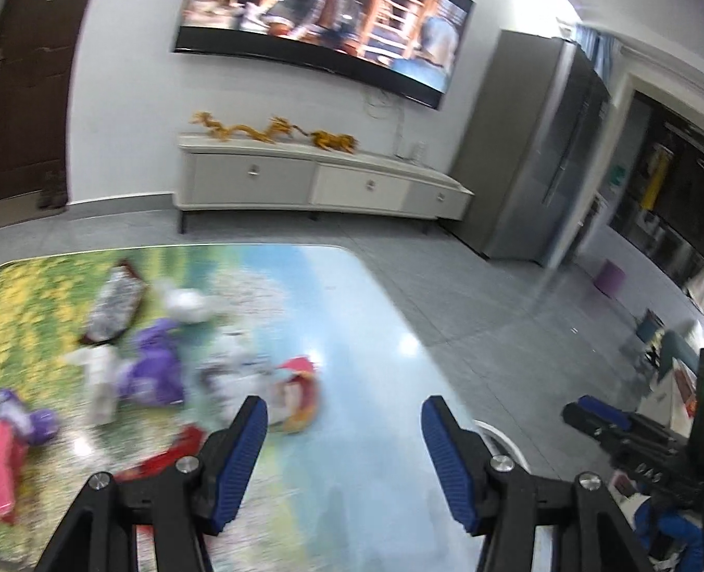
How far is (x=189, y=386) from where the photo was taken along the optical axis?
235 mm

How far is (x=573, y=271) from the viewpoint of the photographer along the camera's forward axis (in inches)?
116.29

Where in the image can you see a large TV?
[329,19]

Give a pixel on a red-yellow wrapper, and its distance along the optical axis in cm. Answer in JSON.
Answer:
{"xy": [300, 394], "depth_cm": 23.1}

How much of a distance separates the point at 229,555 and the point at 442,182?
2055mm

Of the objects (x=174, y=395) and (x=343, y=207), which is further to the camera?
(x=343, y=207)

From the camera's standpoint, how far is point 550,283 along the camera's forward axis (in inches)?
89.26

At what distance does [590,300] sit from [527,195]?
1402 mm

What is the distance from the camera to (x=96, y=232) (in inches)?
44.07

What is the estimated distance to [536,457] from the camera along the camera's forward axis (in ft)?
2.63

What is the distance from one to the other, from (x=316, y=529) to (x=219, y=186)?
135.7 cm

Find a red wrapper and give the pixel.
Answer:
(162, 459)

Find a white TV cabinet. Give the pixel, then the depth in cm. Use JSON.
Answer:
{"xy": [318, 180], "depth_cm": 149.8}

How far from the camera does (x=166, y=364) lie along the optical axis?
196 millimetres

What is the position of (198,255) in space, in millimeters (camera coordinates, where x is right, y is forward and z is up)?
(-202, 388, 44)

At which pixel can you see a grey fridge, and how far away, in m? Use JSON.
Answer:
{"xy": [537, 149], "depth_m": 1.644}

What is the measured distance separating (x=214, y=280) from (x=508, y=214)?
2015 mm

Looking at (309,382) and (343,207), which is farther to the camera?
(343,207)

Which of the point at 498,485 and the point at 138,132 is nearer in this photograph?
the point at 498,485

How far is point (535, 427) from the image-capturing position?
91.8 centimetres

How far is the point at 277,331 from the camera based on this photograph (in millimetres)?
320

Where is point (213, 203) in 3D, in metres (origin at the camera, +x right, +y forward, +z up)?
(-0.606, 1.293, 0.377)

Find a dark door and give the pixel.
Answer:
(27, 87)
